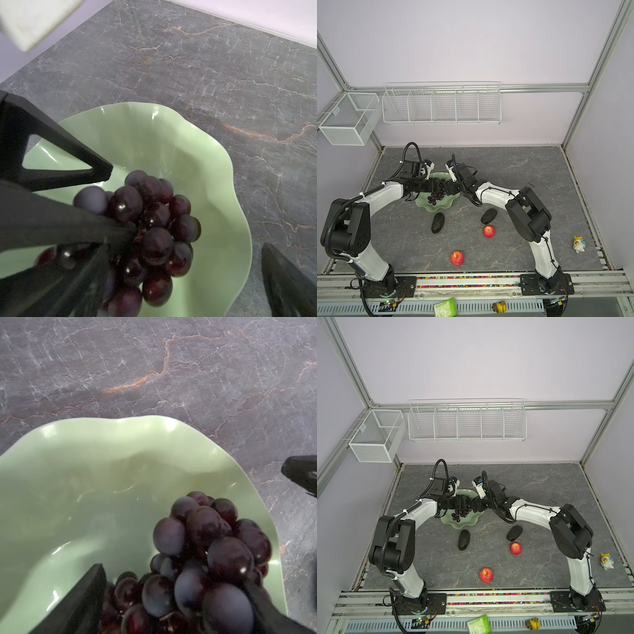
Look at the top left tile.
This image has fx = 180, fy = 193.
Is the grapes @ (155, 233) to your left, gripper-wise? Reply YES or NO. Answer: YES.
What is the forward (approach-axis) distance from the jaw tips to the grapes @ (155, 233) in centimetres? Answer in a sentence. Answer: Projected onto the approach axis, the distance from the fingertips to the grapes @ (155, 233) comes to 1.1 cm.
